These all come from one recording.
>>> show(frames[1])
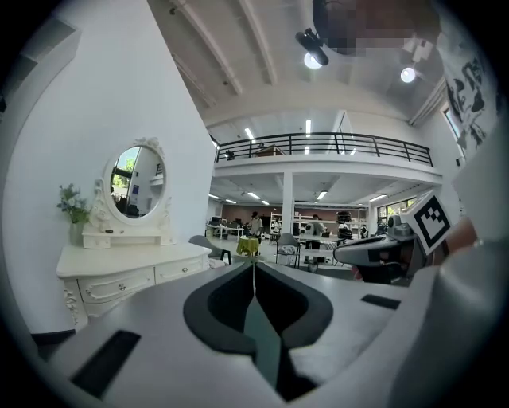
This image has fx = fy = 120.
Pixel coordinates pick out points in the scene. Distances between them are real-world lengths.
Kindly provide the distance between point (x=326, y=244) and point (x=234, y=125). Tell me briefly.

About 540 cm, straight-line.

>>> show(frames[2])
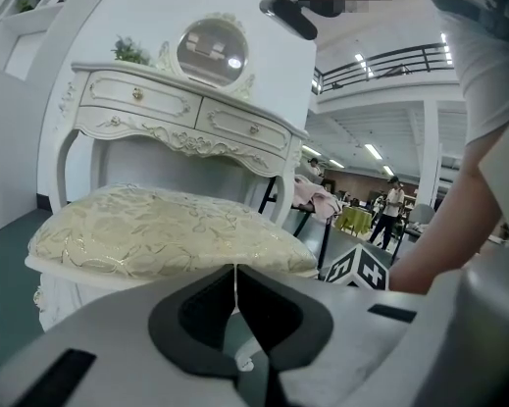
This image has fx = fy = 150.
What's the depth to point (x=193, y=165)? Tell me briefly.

The depth is 83 cm.

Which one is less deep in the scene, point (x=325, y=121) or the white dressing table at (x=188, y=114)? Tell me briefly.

That would be the white dressing table at (x=188, y=114).

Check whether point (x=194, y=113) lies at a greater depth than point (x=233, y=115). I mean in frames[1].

no

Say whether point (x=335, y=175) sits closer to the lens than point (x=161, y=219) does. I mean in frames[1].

no

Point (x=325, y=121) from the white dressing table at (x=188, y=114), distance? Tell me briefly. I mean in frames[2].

Roughly 370 cm.

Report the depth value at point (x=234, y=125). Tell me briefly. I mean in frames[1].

I'd estimate 437 cm.

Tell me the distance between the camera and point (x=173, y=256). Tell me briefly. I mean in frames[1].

The depth is 64 cm.

